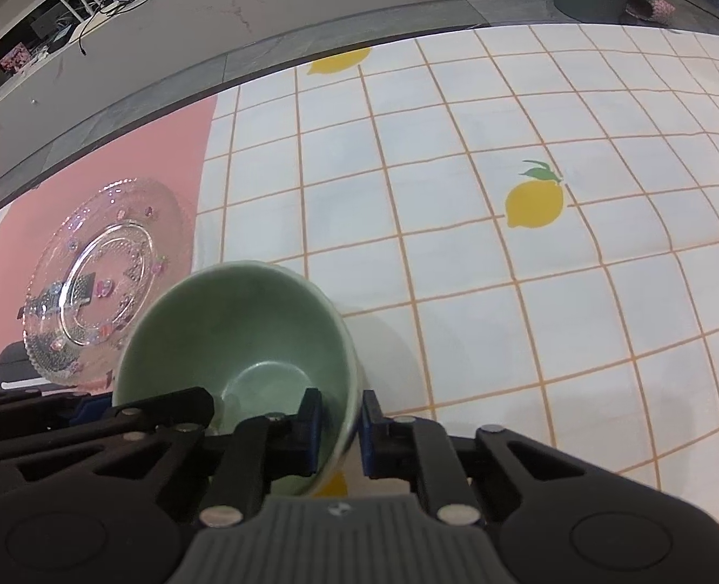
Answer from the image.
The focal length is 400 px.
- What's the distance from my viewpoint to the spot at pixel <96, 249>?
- 0.251 m
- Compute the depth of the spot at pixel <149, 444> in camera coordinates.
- 0.077 m
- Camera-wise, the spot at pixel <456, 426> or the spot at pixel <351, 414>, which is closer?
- the spot at pixel <351, 414>
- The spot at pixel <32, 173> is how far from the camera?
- 1.134 m
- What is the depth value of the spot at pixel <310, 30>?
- 1.077 m
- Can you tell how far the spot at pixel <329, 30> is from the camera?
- 1.055 m
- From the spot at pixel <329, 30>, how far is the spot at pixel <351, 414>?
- 1.267 m
